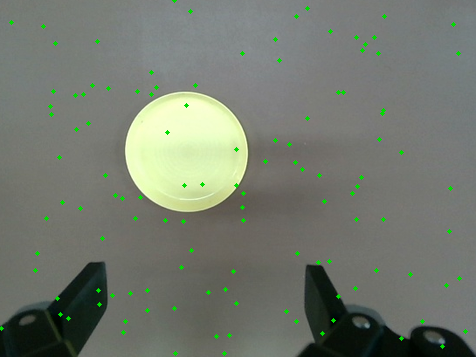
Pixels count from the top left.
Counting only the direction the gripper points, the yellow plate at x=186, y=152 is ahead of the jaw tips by 36.6 cm.
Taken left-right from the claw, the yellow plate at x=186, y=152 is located 5.5 cm left.
